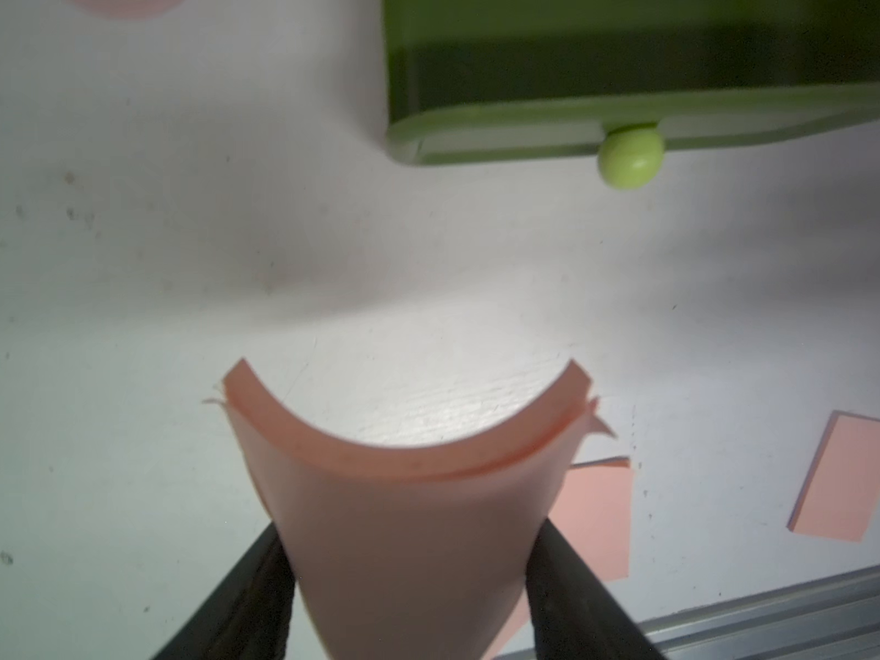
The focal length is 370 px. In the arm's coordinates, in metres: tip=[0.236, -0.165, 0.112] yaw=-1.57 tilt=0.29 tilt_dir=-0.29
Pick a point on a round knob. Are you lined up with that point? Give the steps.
Round knob: pixel (633, 147)
Going straight down, the gripper lands at: (403, 385)
Offset right in the picture ≈ 0.087 m
Offset up in the picture ≈ 0.104 m
Picture right, in the arm's axes = (cos(yaw), sin(yaw)) = (cos(-1.57), sin(-1.57)) = (0.001, -1.000)
Picture up, in the arm's axes = (-sin(yaw), cos(yaw)) = (1.000, 0.001)
Move = offset right × picture right + offset up × picture up = 0.087 × (0.001, -1.000) + 0.104 × (1.000, 0.001) = (0.104, -0.087) m
New position = tip + move = (0.236, -0.165) + (0.104, -0.087) = (0.340, -0.252) m
Length of the move = √(0.104² + (-0.087)²) = 0.136 m
Lined up (within 0.02 m)? 0.136 ≥ 0.02, so no
